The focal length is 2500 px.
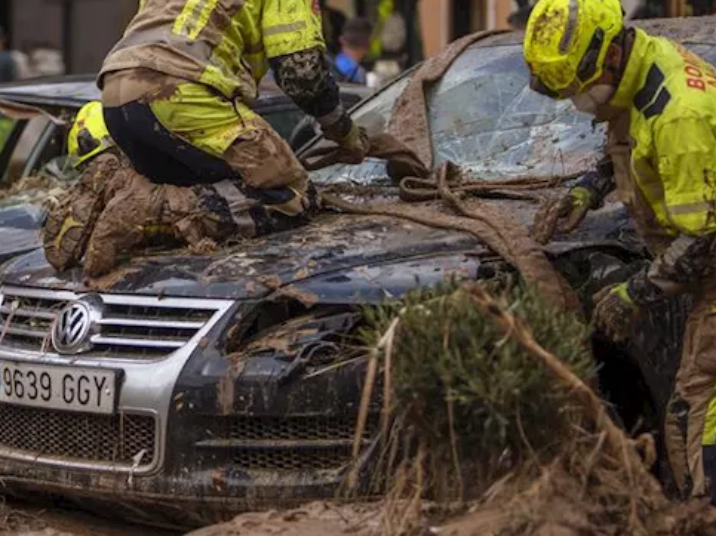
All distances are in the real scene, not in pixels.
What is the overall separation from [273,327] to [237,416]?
0.28 m

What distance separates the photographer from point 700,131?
6188 mm

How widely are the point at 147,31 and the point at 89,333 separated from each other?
1110 mm

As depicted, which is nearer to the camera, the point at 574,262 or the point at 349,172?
the point at 574,262

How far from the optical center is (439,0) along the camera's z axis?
25795 mm

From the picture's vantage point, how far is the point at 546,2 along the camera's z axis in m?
6.27

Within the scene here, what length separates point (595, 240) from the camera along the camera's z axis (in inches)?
264

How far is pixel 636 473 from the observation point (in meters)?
5.20

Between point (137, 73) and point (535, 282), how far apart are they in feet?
5.18

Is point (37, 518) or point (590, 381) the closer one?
point (590, 381)

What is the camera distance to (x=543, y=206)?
22.2 ft

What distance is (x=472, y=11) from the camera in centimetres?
2559

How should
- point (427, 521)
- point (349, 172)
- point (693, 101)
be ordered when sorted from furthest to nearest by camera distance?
1. point (349, 172)
2. point (693, 101)
3. point (427, 521)

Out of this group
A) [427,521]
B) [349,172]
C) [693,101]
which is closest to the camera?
[427,521]

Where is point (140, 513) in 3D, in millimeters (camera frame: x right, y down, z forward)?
(-590, 664, 6763)

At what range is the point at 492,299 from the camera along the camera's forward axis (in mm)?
5262

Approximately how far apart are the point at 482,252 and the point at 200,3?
1.31m

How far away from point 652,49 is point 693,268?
567 mm

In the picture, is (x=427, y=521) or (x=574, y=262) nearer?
(x=427, y=521)

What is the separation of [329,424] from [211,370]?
1.12 ft

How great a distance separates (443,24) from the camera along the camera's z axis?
2583 cm

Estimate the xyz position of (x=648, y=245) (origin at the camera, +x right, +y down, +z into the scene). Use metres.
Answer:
(0.76, -0.06, 6.57)

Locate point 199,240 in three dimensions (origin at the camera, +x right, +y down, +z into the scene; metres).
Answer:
(-0.45, -0.08, 7.09)
